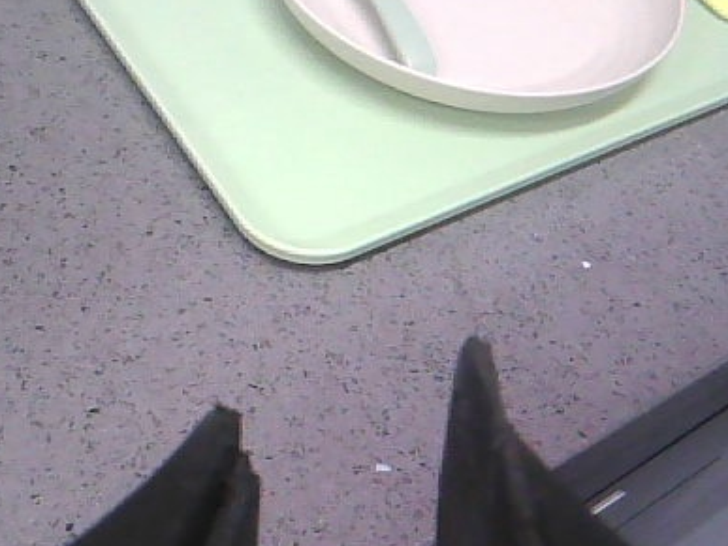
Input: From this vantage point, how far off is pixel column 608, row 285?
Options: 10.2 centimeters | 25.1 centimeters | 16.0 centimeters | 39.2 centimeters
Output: 39.2 centimeters
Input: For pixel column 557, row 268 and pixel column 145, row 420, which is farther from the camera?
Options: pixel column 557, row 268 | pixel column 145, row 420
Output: pixel column 557, row 268
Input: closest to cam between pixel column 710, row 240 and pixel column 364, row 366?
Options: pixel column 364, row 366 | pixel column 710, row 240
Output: pixel column 364, row 366
